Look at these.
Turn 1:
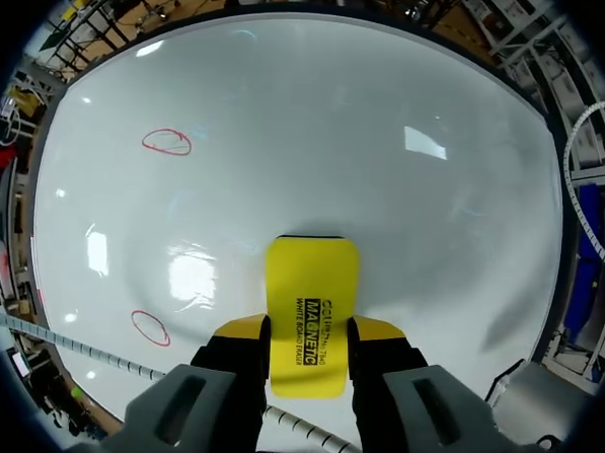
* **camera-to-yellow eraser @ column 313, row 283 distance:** 10.9 cm
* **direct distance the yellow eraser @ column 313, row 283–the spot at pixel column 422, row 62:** 21.6 cm
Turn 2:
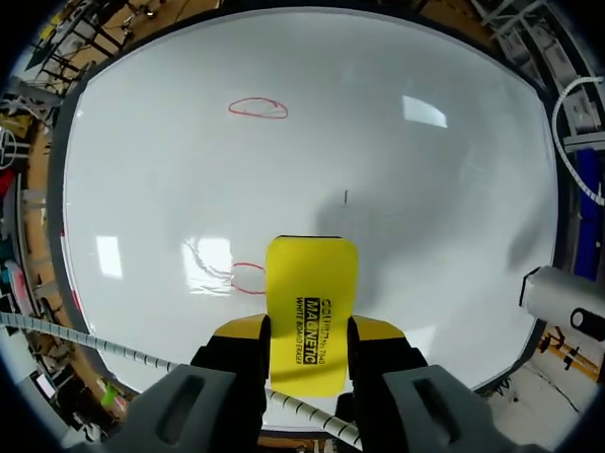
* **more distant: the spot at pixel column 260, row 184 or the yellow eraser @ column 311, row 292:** the spot at pixel column 260, row 184
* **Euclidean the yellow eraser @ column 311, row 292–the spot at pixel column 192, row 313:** 16.4 cm
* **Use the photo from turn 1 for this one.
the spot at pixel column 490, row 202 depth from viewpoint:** 13.5 cm
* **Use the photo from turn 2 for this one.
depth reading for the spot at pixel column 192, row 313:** 19.6 cm
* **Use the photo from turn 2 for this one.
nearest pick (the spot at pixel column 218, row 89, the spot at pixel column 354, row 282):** the spot at pixel column 354, row 282
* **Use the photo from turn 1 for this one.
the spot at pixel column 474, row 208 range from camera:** 13.5 cm
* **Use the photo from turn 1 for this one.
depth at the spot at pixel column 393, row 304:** 13.6 cm
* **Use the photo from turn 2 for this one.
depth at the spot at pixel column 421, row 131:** 17.2 cm
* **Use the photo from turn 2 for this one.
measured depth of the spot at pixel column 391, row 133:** 17.3 cm
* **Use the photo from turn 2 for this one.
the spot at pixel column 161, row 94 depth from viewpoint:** 17.2 cm
